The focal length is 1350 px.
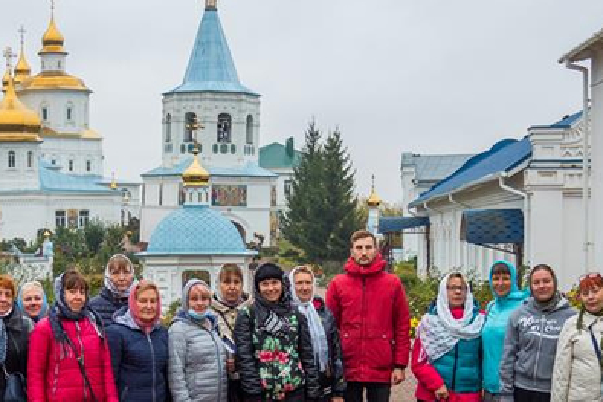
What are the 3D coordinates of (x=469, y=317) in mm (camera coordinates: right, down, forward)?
(1067, 742, 8698)

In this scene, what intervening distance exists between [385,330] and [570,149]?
52.5 ft

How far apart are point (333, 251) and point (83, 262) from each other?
1930cm

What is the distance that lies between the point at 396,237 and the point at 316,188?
5425 millimetres

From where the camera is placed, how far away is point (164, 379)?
8185 mm

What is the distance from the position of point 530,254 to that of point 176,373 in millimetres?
16889

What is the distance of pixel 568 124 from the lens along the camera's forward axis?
25.7m

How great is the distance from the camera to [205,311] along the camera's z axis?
822 cm

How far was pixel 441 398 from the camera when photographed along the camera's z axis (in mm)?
8693

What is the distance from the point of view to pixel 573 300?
1478 cm

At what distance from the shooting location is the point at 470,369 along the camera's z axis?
28.6 feet

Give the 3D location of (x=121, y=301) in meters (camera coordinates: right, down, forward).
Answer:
(-1.13, 0.63, 8.39)

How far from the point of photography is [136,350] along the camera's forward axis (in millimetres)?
8048

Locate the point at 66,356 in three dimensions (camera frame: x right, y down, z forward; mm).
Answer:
(-1364, 904, 7739)

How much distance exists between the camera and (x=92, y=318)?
26.0 ft

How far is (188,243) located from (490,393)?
45143 mm

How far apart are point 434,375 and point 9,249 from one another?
235ft

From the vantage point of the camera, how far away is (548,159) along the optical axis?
2434cm
